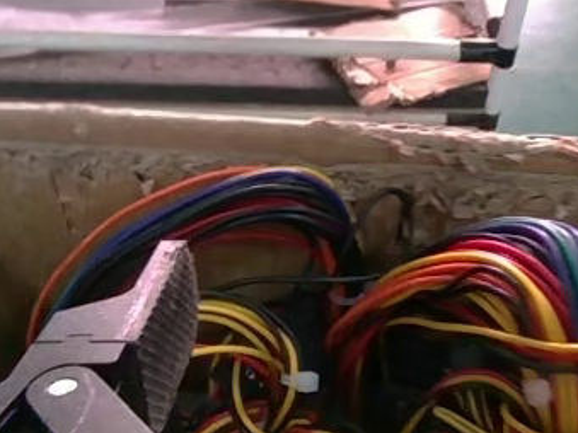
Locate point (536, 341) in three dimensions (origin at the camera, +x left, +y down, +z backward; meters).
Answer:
(-0.054, 0.028, -0.158)

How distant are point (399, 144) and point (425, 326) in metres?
0.051

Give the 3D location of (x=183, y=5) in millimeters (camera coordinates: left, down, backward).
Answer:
(157, -321, -1162)

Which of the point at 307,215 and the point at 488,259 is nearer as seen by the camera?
the point at 488,259

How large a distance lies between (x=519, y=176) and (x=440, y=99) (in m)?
0.866

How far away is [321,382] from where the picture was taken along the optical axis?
0.197 m

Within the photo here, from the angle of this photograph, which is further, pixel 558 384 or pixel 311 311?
pixel 311 311

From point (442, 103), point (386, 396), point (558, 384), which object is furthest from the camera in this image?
point (442, 103)

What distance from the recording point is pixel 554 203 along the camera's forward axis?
0.682ft

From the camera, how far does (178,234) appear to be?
20.7 centimetres

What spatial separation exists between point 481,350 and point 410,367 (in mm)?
27

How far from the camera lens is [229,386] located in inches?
7.54

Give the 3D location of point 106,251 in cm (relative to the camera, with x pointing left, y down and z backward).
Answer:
(4.9, 1.0, -20.9)

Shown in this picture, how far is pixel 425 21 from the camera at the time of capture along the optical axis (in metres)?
1.142

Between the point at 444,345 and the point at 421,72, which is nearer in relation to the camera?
the point at 444,345

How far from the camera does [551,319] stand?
15.9 cm

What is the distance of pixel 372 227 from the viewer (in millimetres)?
214

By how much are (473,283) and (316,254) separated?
0.174ft

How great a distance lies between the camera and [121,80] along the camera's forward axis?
1.069m

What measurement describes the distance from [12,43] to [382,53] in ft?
1.650

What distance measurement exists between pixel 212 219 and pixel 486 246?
75mm

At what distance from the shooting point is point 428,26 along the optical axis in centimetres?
113.2

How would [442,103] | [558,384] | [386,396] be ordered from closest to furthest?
1. [558,384]
2. [386,396]
3. [442,103]
